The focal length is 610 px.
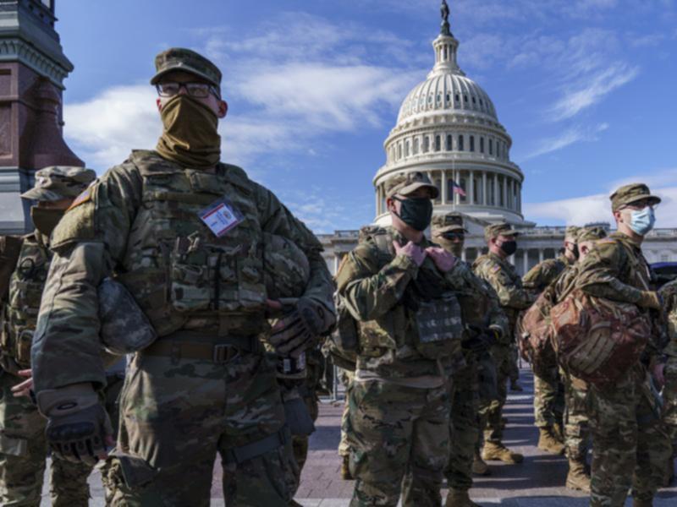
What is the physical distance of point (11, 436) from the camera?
12.6ft

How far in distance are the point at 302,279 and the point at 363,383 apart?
1097 mm

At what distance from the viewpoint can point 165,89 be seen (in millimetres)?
2664

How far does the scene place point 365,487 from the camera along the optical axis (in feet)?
11.3

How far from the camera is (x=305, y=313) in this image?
8.46ft

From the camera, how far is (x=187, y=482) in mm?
2406

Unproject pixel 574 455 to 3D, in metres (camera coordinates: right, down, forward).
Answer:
(2.01, 1.73, 5.23)

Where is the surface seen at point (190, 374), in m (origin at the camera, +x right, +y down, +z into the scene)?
(-0.58, 0.48, 2.41)

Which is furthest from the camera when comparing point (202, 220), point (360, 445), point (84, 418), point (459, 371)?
point (459, 371)

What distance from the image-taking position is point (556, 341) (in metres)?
4.25

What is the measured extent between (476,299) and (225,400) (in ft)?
6.51

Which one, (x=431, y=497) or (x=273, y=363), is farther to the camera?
(x=431, y=497)

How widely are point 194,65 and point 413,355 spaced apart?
78.0 inches

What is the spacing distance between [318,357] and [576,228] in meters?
3.72

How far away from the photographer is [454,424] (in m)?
4.79

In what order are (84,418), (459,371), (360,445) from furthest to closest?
(459,371), (360,445), (84,418)

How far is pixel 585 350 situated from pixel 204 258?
8.94 feet

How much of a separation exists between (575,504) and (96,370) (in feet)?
13.5

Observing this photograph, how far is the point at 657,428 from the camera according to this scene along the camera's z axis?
13.6 feet

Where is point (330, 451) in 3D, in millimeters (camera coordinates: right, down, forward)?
(-88, 2164, 6680)

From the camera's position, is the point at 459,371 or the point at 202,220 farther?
the point at 459,371

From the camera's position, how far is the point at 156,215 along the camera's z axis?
2473mm

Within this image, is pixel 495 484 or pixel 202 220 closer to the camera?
pixel 202 220
